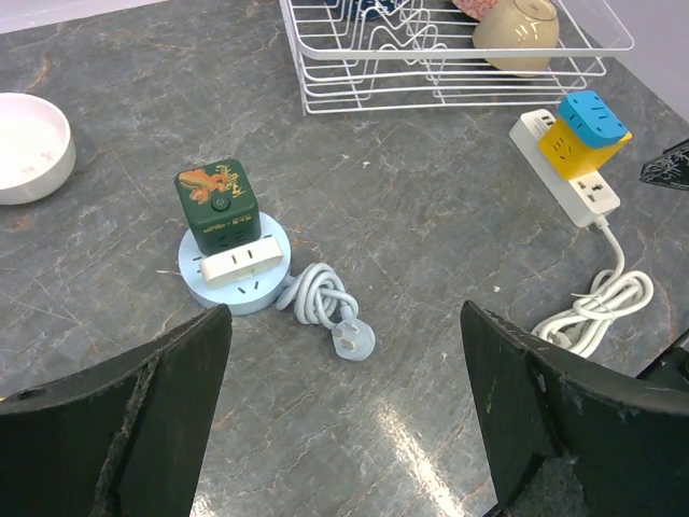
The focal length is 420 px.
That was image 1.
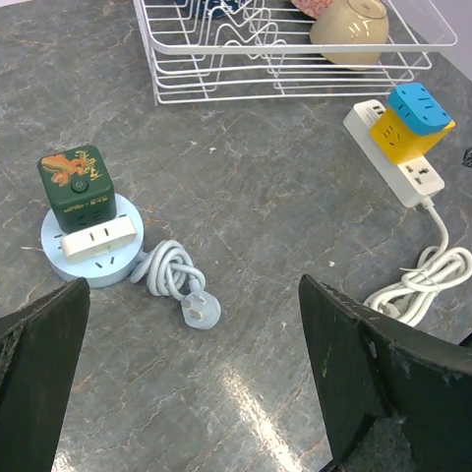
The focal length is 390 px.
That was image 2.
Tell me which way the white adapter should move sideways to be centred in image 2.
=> right
